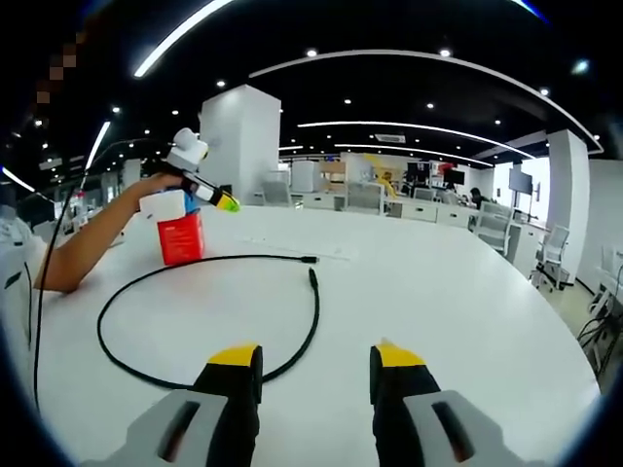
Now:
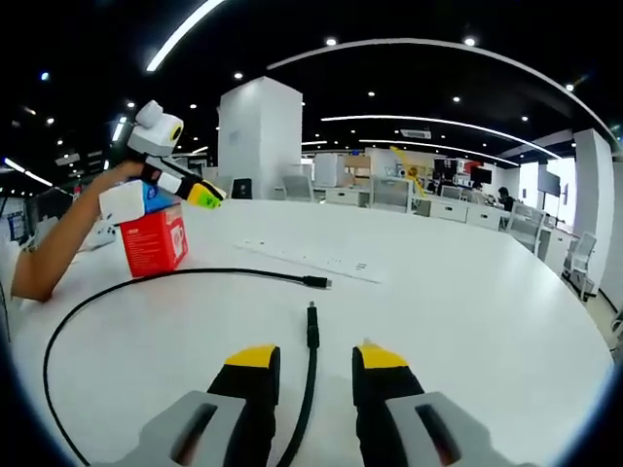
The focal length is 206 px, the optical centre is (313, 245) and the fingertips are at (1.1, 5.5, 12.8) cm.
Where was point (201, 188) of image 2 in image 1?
[226, 197]
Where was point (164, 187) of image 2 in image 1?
[200, 196]
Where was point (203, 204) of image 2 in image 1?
[228, 209]
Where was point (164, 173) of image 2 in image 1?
[201, 186]
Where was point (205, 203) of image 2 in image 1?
[229, 209]
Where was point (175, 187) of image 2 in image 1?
[208, 196]
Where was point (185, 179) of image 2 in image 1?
[215, 191]
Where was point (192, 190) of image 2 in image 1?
[221, 199]
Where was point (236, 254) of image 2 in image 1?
[246, 246]
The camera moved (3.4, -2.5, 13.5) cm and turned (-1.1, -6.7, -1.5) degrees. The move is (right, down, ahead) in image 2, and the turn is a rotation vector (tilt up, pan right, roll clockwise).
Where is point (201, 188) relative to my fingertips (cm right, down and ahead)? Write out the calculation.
Same point in image 1: (226, 197)
Lens distortion: too large to triangulate
Estimated depth ≈ 24.7 cm
Right of the camera ≈ -15.4 cm
Down from the camera ≈ -8.0 cm
Offset = (right, down, depth) - fingertips = (-15.4, -8.0, 24.7) - (1.1, 5.5, 12.8) = (-16.5, -13.5, 11.9) cm
Between the fingers? no
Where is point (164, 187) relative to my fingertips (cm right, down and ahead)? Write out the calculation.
Same point in image 1: (200, 196)
Lens distortion: too large to triangulate
Estimated depth ≈ 21.5 cm
Right of the camera ≈ -19.9 cm
Down from the camera ≈ -7.8 cm
Offset = (right, down, depth) - fingertips = (-19.9, -7.8, 21.5) - (1.1, 5.5, 12.8) = (-21.0, -13.3, 8.7) cm
Between the fingers? no
